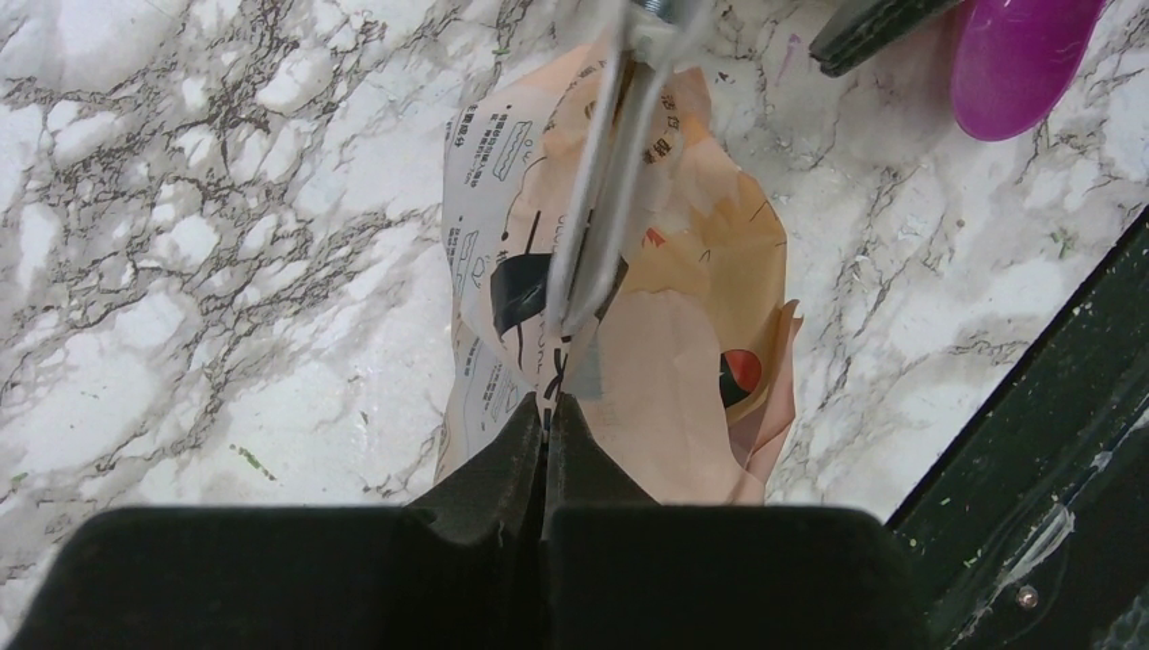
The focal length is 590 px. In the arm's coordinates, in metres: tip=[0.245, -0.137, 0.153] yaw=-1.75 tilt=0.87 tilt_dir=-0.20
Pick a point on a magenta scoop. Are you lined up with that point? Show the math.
Magenta scoop: pixel (1023, 41)
Spot straight below the gripper: (557, 369)
Offset right in the image: about 0.196 m
Offset up in the image: about 0.140 m
Image right, in the arm's axes = (cos(yaw), sin(yaw)) = (cos(-1.75), sin(-1.75)) = (-0.178, -0.984)
Image up, in the arm's axes = (-sin(yaw), cos(yaw)) = (0.984, -0.178)
Move = offset right * image right + offset up * image up = 0.196 * (-0.178, -0.984) + 0.140 * (0.984, -0.178) = (0.103, -0.218) m
Goal = tip + move = (0.245, -0.137) + (0.103, -0.218) = (0.348, -0.355) m
Distance to move = sqrt(0.103^2 + (-0.218)^2) = 0.241 m
Lined up (within 0.02 m)? 0.241 >= 0.02, so no
